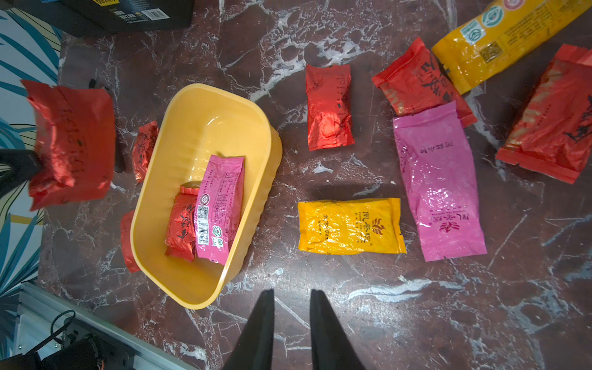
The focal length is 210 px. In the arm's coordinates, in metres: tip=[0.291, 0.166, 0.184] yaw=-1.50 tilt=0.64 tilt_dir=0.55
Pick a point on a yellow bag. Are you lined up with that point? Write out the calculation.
Yellow bag: at (352, 226)
Spot straight below the gripper: (333, 244)
Gap right in the image ≈ 0.020 m
Gap up in the image ≈ 0.019 m
Image right, in the arm's axes = (cos(yaw), sin(yaw)) = (cos(-1.50), sin(-1.50)) = (0.071, -0.997)
Image up, in the arm's axes = (-sin(yaw), cos(yaw)) = (0.997, 0.071)
Move = gap right * image right + gap up * image up = 0.020 * (0.071, -0.997) + 0.019 * (0.997, 0.071) = (0.020, -0.019) m
Target = tip + move = (0.291, 0.166) + (0.020, -0.019) = (0.311, 0.147) m
Length of the move = sqrt(0.020^2 + (-0.019)^2) = 0.028 m
Lined up (within 0.02 m)? 0.028 >= 0.02, so no
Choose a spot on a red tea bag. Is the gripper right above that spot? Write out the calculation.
Red tea bag: at (416, 88)
Spot straight below the gripper: (333, 244)
Gap right in the image ≈ 0.086 m
Gap up in the image ≈ 0.148 m
Image right, in the arm's axes = (cos(yaw), sin(yaw)) = (cos(-1.50), sin(-1.50)) = (0.071, -0.997)
Image up, in the arm's axes = (-sin(yaw), cos(yaw)) = (0.997, 0.071)
Move = gap right * image right + gap up * image up = 0.086 * (0.071, -0.997) + 0.148 * (0.997, 0.071) = (0.154, -0.075) m
Target = tip + move = (0.291, 0.166) + (0.154, -0.075) = (0.445, 0.091) m
Length of the move = sqrt(0.154^2 + (-0.075)^2) = 0.171 m
Lined up (within 0.02 m)? 0.171 >= 0.02, so no
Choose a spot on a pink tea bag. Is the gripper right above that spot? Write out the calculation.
Pink tea bag: at (436, 163)
Spot straight below the gripper: (333, 244)
Gap right in the image ≈ 0.098 m
Gap up in the image ≈ 0.075 m
Image right, in the arm's axes = (cos(yaw), sin(yaw)) = (cos(-1.50), sin(-1.50)) = (0.071, -0.997)
Image up, in the arm's axes = (-sin(yaw), cos(yaw)) = (0.997, 0.071)
Move = gap right * image right + gap up * image up = 0.098 * (0.071, -0.997) + 0.075 * (0.997, 0.071) = (0.082, -0.092) m
Target = tip + move = (0.291, 0.166) + (0.082, -0.092) = (0.373, 0.074) m
Length of the move = sqrt(0.082^2 + (-0.092)^2) = 0.123 m
Lined up (within 0.02 m)? 0.123 >= 0.02, so no
